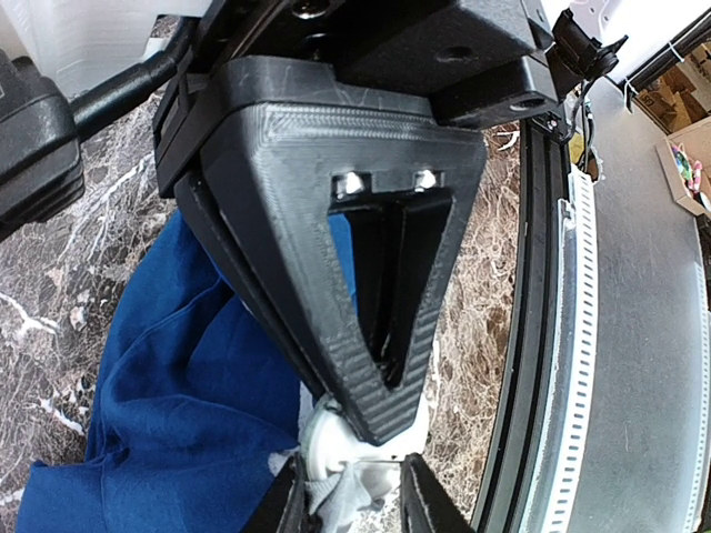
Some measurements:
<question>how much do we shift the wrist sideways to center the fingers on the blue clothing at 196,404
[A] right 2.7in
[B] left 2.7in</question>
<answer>B</answer>
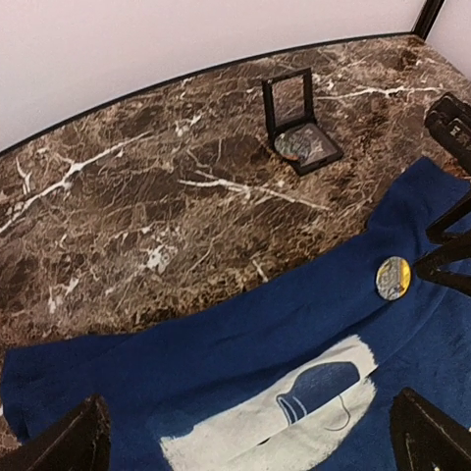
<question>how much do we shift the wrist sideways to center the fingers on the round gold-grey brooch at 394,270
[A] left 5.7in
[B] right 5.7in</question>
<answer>B</answer>
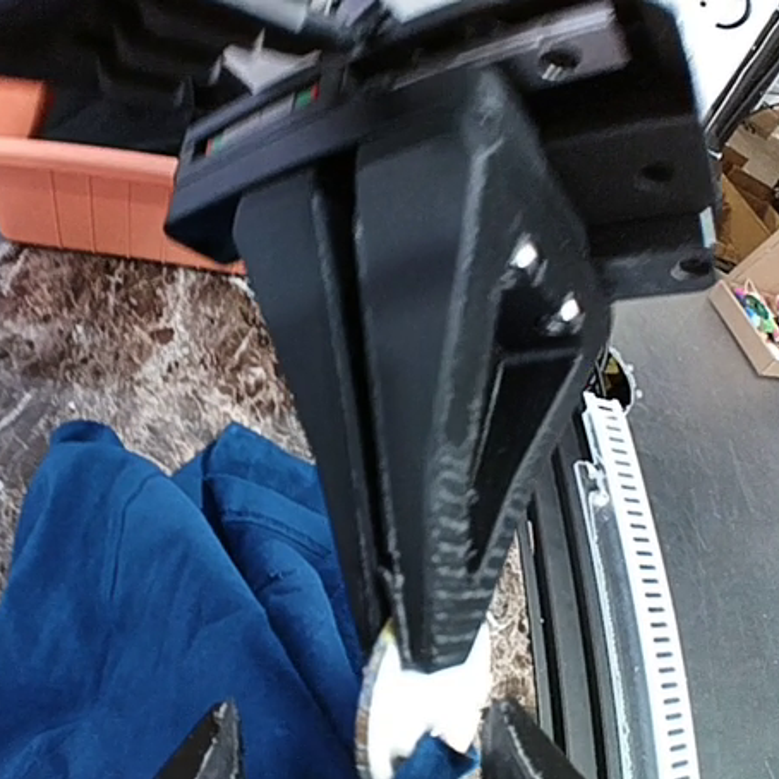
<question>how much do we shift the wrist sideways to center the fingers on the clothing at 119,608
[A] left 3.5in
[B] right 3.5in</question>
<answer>A</answer>
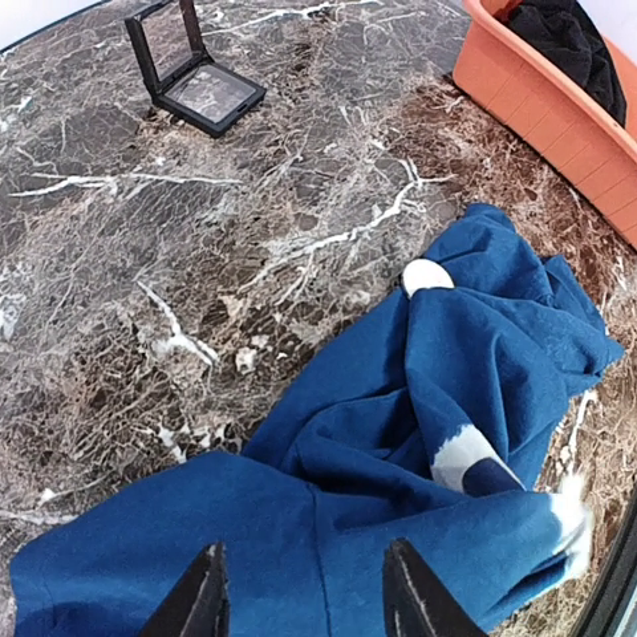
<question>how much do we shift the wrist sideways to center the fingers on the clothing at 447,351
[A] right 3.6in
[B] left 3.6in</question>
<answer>A</answer>
